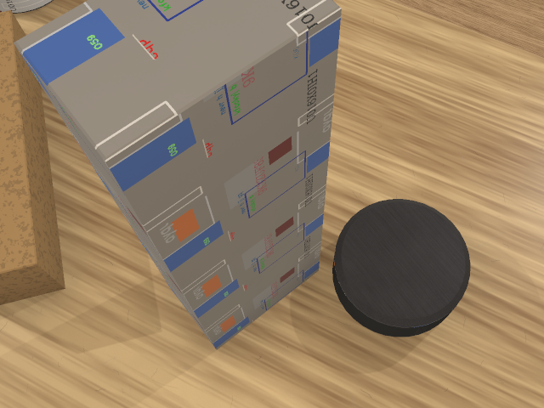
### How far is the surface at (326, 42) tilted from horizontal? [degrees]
90

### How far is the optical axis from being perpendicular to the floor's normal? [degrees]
65

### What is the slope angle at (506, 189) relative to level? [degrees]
0

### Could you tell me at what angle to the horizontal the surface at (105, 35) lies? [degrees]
0

